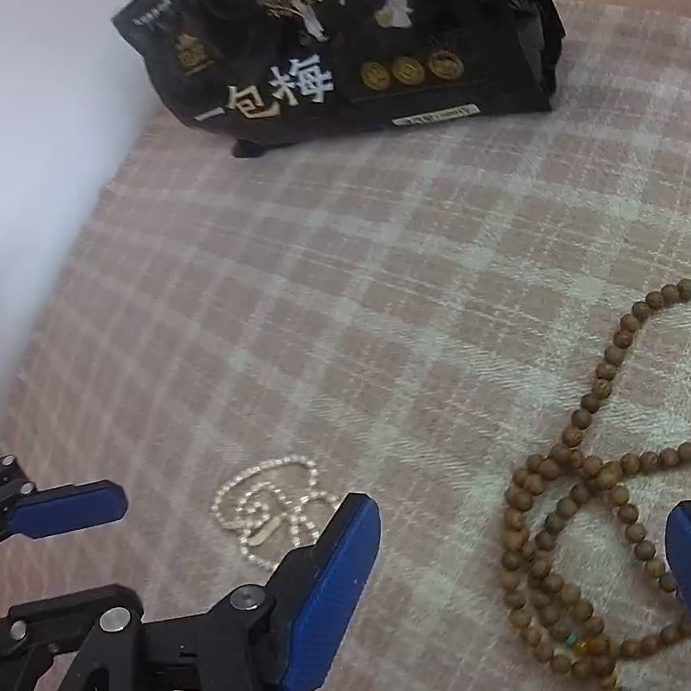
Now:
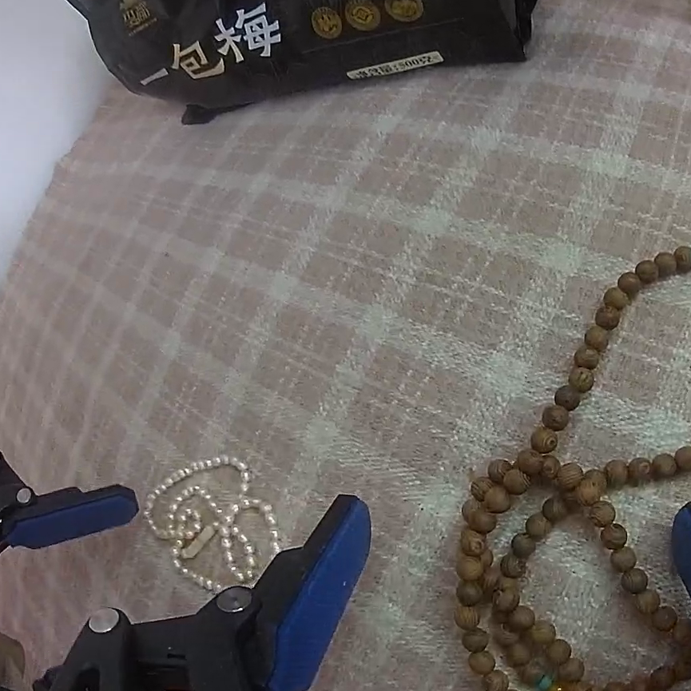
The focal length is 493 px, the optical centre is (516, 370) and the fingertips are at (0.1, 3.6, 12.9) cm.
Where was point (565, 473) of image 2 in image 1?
[589, 463]
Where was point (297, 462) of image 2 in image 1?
[361, 460]
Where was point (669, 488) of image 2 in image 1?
[674, 476]
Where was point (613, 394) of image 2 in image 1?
[628, 400]
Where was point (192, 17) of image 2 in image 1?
[247, 62]
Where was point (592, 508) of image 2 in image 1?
[611, 491]
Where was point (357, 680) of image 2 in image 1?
[410, 643]
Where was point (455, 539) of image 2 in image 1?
[498, 519]
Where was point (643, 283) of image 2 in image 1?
[652, 310]
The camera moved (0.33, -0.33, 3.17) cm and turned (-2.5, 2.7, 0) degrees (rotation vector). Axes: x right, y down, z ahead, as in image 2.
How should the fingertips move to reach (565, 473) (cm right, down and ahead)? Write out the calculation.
Same point in image 1: (589, 463)
Lens distortion: small
With the camera's turn undone = (589, 463) rotated by (2.5, -2.7, 0) degrees = (565, 440)
Parallax in y = 440 − 473 = -33 px
Pixels from centre = 440 − 370 = 70 px
Depth = (focal length × move down − pixels from centre × move ahead) / parallax = (493 × (-0.33) − 70 × 3.17) / (-33) = (-162.69 − 221.9) / (-33) = -384.59 / (-33) = 11.7 cm
Right of the camera = (x − centre x) × depth / focal length = (565 − 516) × 11.7 / 493 = 1.2 cm
Down from the camera = (y − centre y) × depth / focal length = (473 − 370) × 11.7 / 493 = 2.4 cm
Offset = (right, down, depth) − fingertips = (1.2, 2.4, 11.7) − (0.1, 3.6, 12.9) = (1.1, -1.2, -1.2) cm
Between the fingers? maybe
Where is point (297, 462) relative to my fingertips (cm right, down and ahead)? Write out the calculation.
Same point in image 1: (361, 460)
Lens distortion: too large to triangulate
Depth ≈ 14.4 cm
Right of the camera ≈ -7.0 cm
Down from the camera ≈ 2.9 cm
Offset = (right, down, depth) − fingertips = (-7.0, 2.9, 14.4) − (0.1, 3.6, 12.9) = (-7.1, -0.7, 1.5) cm
Between the fingers? no
